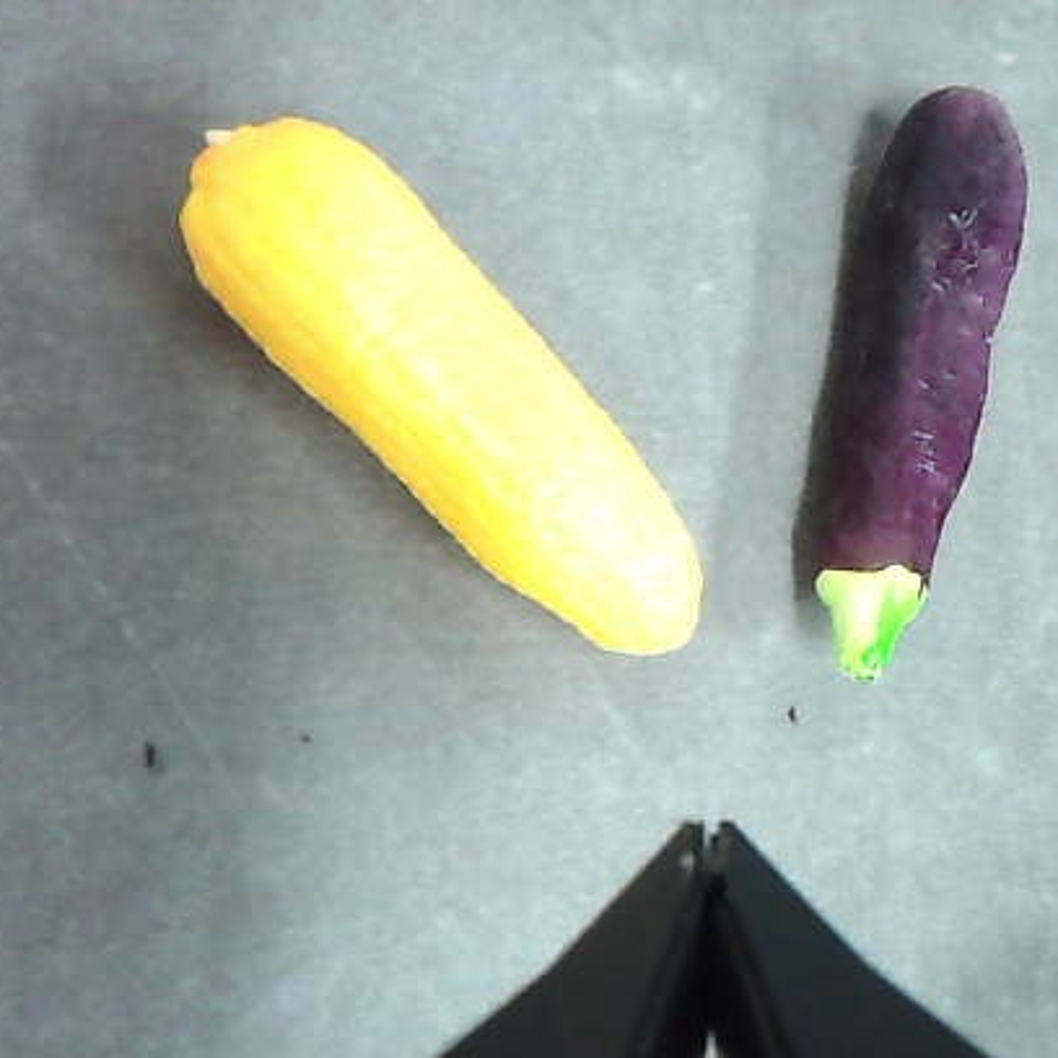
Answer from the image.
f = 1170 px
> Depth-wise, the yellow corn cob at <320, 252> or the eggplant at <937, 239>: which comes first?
The yellow corn cob
